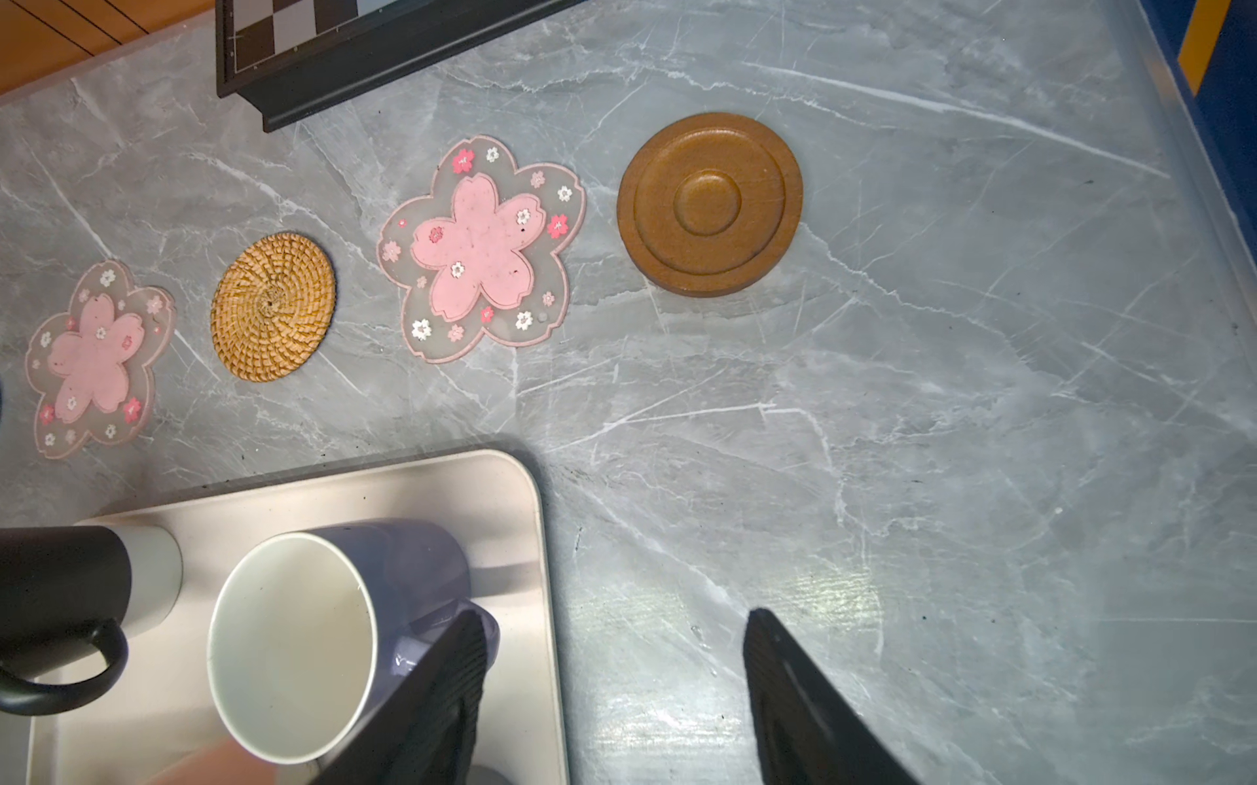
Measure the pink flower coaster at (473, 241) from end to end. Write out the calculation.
Physical span: about 14.7 cm
Edges: (459, 356), (495, 140)
Span in pixels = sqrt((495 - 459)^2 + (356 - 140)^2) = 219 px
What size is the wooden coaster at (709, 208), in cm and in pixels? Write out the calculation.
Physical span: about 10.9 cm
Edges: (617, 205), (801, 205)
Span in pixels = 801 - 617 = 184 px
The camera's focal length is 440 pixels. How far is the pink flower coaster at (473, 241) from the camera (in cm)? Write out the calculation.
Depth = focal length * physical span / span in pixels = 440 * 14.7 / 219 = 29.5 cm
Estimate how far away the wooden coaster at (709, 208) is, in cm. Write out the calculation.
Depth = focal length * physical span / span in pixels = 440 * 10.9 / 184 = 26.1 cm
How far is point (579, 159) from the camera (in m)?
0.301
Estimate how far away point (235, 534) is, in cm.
30.5
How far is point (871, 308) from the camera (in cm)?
24.7
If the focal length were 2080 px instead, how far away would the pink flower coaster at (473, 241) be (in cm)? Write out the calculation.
Depth = focal length * physical span / span in pixels = 2080 * 14.7 / 219 = 139.6 cm
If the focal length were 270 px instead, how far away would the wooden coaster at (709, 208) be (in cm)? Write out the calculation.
Depth = focal length * physical span / span in pixels = 270 * 10.9 / 184 = 16.0 cm
